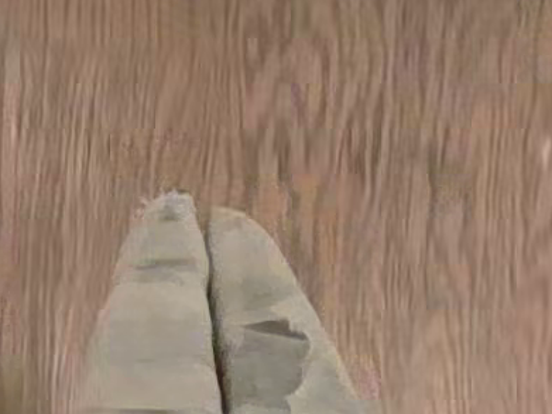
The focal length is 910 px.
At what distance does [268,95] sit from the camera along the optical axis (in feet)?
1.760

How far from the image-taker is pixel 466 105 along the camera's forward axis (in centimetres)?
55.3

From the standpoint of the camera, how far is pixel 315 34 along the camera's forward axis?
1.742 ft

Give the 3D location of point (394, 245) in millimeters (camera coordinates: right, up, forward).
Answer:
(69, -24, 569)

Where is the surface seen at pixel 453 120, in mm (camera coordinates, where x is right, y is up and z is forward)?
(99, 48, 554)

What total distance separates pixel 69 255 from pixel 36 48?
124 mm

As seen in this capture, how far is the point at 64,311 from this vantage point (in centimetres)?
55.3

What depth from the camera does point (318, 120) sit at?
0.544m

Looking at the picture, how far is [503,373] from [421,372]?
0.169ft

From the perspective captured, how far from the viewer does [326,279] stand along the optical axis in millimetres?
568

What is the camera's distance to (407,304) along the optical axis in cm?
58.1

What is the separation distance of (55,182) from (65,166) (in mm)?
12

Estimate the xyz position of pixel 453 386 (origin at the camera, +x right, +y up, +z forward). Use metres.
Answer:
(0.111, -0.115, 0.600)

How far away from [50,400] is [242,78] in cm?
23.6

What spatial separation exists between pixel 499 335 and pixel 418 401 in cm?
6.5

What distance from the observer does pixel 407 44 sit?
53.9 centimetres

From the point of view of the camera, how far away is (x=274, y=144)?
54.4 centimetres
